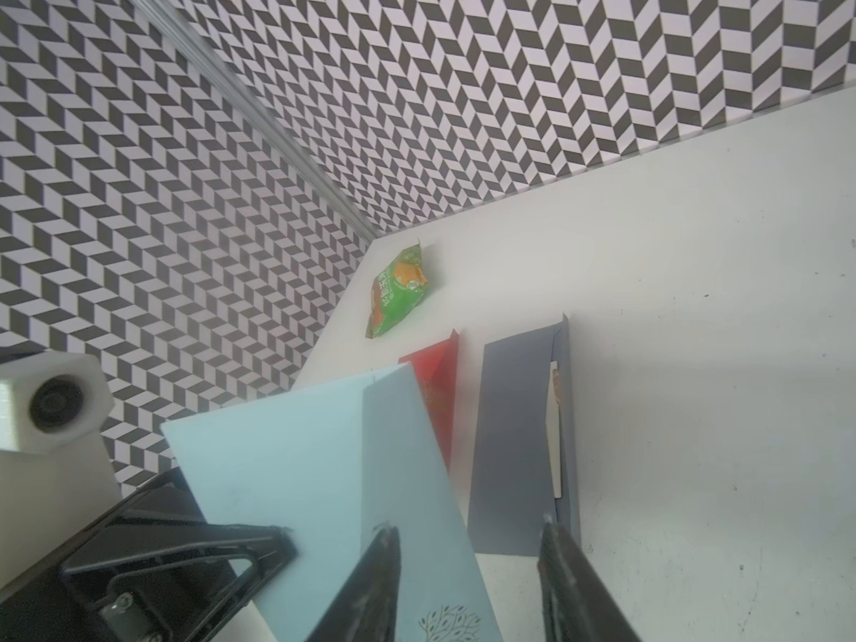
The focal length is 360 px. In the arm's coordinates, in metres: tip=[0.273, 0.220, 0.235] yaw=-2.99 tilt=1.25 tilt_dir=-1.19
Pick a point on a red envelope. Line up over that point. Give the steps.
Red envelope: pixel (433, 362)
Spot straight below the gripper: (645, 620)
Error right in the image ≈ -0.166 m
Error up in the image ≈ 0.251 m
Image right, in the arm's axes = (cos(yaw), sin(yaw)) = (cos(-2.99), sin(-2.99)) = (-0.989, -0.151)
Image up, in the arm's axes = (-sin(yaw), cos(yaw)) = (0.151, -0.989)
Move = error right × image right + error up × image up = -0.166 × (-0.989, -0.151) + 0.251 × (0.151, -0.989) = (0.202, -0.223) m
Goal = tip + move = (0.273, 0.220) + (0.202, -0.223) = (0.475, -0.003) m
Distance to move = √(0.202² + (-0.223)²) = 0.301 m
Lined up to begin with (within 0.02 m)? 0.301 ≥ 0.02, so no
